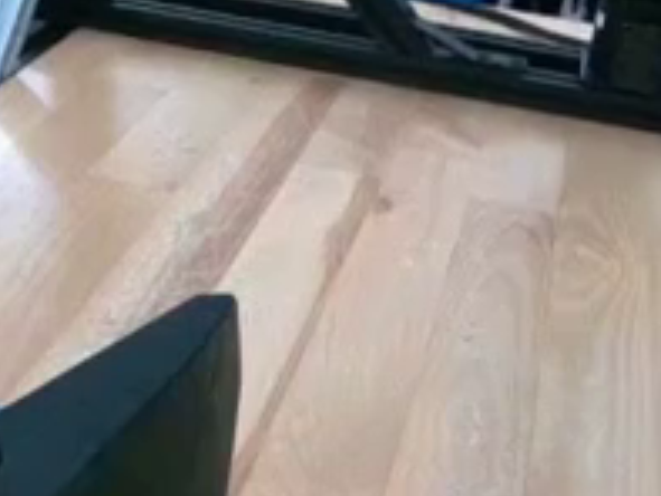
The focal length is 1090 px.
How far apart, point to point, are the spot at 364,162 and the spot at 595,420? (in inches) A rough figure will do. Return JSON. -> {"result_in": 9}
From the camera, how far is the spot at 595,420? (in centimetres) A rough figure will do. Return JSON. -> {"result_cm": 42}
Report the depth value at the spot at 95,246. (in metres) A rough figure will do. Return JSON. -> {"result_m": 0.49}
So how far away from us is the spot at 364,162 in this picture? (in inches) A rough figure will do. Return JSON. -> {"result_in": 23}
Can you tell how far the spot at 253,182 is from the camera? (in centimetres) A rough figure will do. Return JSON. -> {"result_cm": 56}
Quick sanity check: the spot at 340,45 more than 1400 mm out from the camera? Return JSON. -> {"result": false}
